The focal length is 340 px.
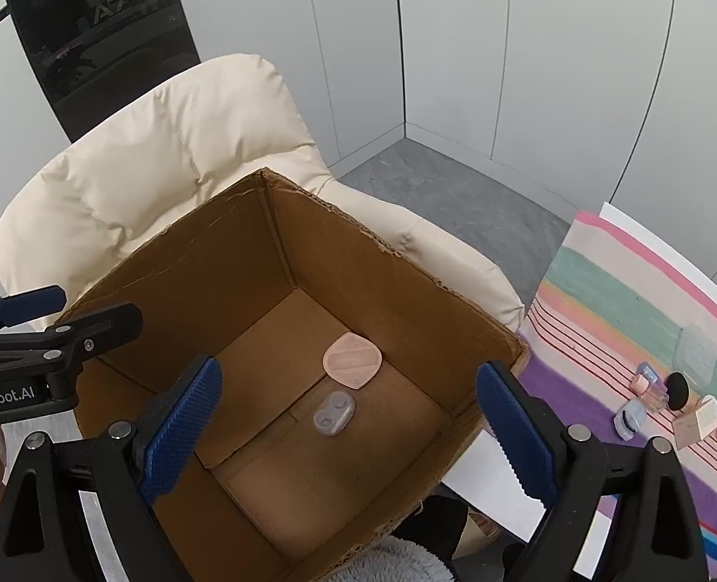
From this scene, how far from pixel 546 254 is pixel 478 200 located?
0.32 m

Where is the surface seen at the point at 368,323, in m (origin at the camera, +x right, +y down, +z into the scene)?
(0.011, 0.036, 0.373)

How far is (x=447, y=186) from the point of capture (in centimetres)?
116.6

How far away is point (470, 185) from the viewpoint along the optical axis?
1160mm

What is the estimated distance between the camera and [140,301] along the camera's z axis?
0.965ft

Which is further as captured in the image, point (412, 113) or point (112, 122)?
point (412, 113)

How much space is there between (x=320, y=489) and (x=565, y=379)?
30.8 centimetres

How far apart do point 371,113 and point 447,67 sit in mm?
343

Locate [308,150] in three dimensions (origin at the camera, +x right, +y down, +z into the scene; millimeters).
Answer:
(-71, -201, 451)

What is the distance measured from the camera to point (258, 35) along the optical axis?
2.182ft

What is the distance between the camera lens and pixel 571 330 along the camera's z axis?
367 millimetres

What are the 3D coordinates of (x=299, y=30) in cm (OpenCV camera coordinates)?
(-16.0, -73.0, 73.3)

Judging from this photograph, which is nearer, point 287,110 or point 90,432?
point 90,432

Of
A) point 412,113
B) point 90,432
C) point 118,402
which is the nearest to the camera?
point 90,432

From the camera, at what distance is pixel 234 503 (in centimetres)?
32.0

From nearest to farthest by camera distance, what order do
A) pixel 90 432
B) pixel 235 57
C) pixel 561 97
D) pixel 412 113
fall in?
pixel 90 432 < pixel 235 57 < pixel 561 97 < pixel 412 113

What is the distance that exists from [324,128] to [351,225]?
0.93m

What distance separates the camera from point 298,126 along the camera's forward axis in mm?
435

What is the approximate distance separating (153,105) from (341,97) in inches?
31.85

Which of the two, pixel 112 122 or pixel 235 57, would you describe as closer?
pixel 112 122

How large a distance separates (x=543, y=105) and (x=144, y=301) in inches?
42.99

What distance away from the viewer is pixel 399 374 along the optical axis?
40.1 cm

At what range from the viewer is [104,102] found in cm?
51.0
